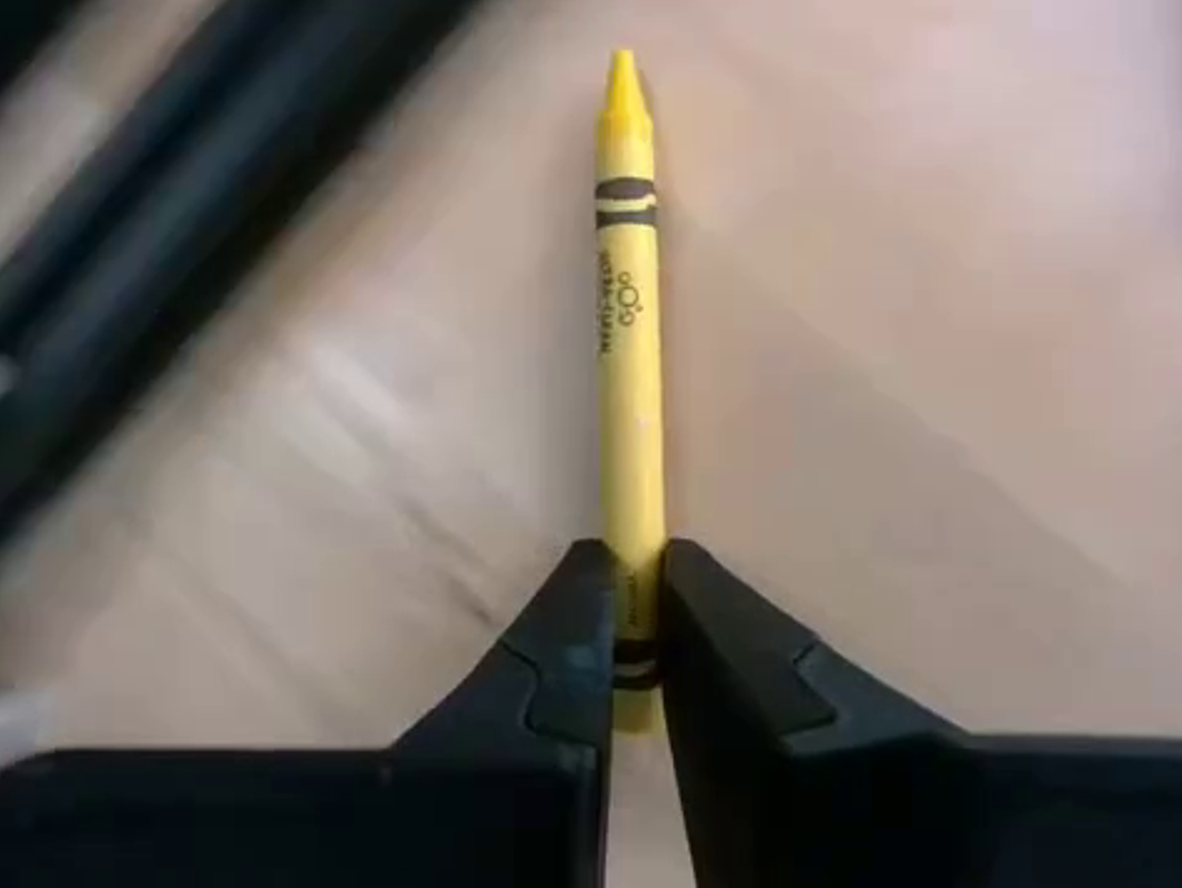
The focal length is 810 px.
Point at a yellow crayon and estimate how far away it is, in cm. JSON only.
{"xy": [627, 318], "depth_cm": 10.3}
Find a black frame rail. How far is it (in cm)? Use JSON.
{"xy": [133, 240], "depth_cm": 11.1}
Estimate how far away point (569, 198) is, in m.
0.11
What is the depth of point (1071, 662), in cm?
10.2
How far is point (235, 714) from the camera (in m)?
0.12
